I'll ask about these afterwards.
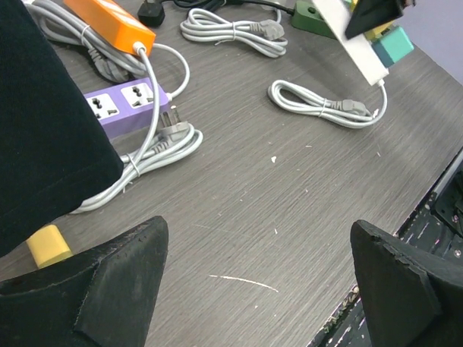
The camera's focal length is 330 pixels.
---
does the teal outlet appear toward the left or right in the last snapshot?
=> Right
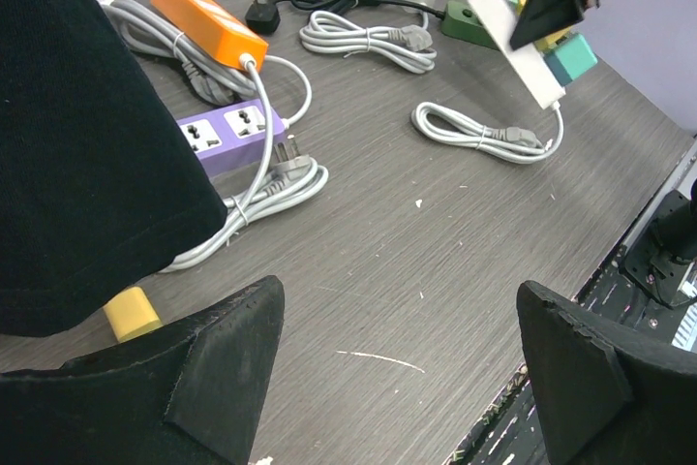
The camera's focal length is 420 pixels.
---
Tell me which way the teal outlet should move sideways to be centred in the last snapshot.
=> Left
